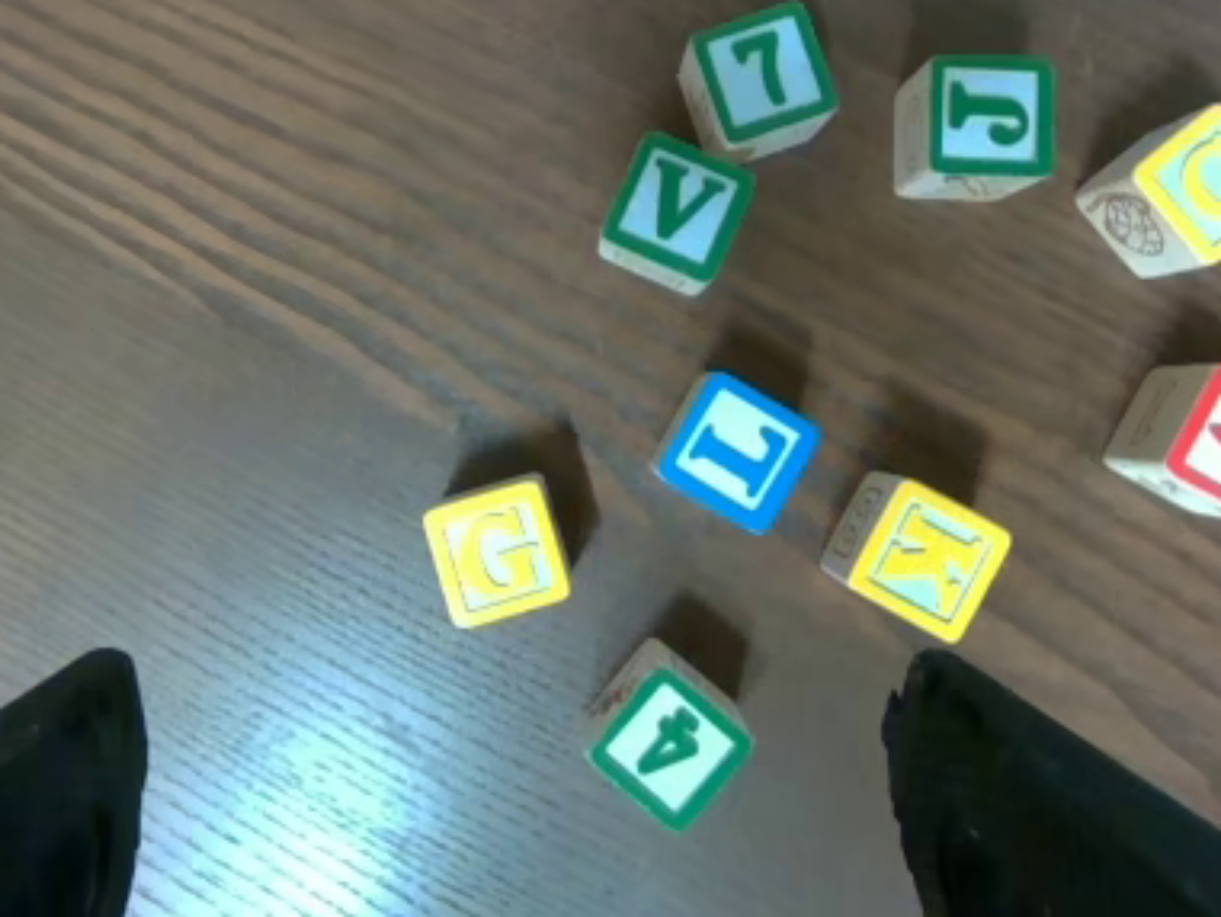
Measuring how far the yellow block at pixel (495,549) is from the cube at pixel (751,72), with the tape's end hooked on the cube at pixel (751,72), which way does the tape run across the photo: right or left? left
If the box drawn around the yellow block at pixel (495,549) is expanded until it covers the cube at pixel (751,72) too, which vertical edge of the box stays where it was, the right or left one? left
